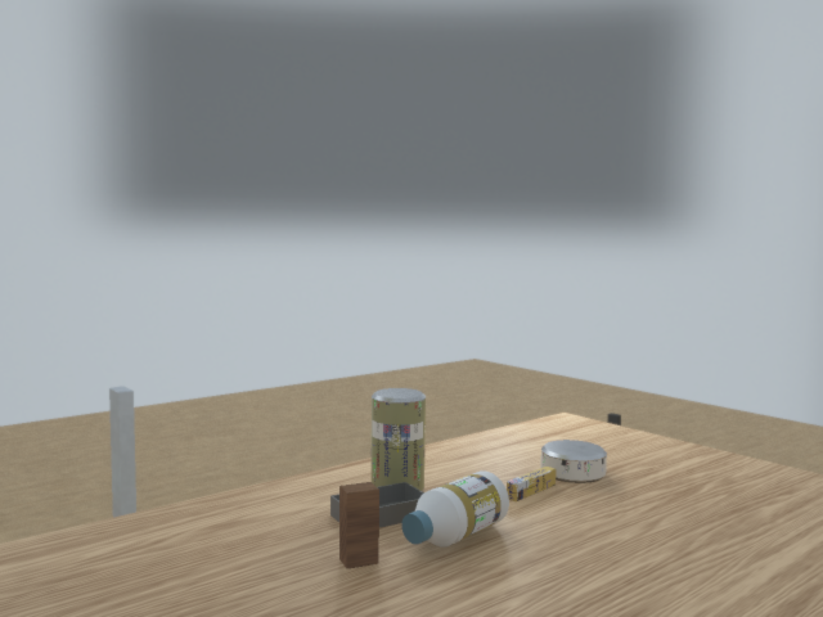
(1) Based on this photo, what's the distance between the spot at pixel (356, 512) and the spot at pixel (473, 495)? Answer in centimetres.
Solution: 13
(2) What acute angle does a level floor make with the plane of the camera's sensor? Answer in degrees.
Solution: 84
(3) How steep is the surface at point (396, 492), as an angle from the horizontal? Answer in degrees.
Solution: 89
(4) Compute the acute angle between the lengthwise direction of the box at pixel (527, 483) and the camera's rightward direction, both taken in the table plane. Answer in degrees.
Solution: 46
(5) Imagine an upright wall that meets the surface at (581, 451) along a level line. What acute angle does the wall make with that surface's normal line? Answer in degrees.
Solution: 1
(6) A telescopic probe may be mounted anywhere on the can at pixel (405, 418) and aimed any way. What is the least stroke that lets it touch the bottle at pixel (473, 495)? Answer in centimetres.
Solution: 8
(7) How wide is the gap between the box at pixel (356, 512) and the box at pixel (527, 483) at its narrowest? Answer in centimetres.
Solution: 22
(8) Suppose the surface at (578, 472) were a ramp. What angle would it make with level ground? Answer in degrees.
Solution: 90
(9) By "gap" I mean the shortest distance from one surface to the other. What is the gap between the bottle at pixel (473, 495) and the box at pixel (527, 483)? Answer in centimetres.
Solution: 7
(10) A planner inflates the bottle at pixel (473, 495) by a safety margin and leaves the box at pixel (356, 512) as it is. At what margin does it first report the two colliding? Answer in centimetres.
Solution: 3
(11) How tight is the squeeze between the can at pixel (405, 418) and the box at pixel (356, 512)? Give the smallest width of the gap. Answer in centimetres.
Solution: 16
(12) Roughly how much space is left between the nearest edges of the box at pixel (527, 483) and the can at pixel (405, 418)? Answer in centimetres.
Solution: 10
